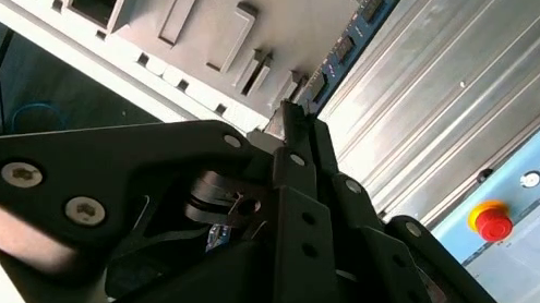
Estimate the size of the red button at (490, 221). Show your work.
Physical size ≈ 2.8 cm
Endpoints: (483, 212), (503, 238)
Apparent size = √((503 − 483)² + (238 − 212)²) = 33 px
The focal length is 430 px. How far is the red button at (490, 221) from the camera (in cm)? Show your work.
Distance = focal length × physical size ÷ apparent size = 430 × 2.8 ÷ 33 = 36.5 cm
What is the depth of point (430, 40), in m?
0.355
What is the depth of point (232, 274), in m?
0.082
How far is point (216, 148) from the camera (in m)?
0.111
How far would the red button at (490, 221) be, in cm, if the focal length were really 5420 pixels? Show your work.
Distance = focal length × physical size ÷ apparent size = 5420 × 2.8 ÷ 33 = 459.9 cm
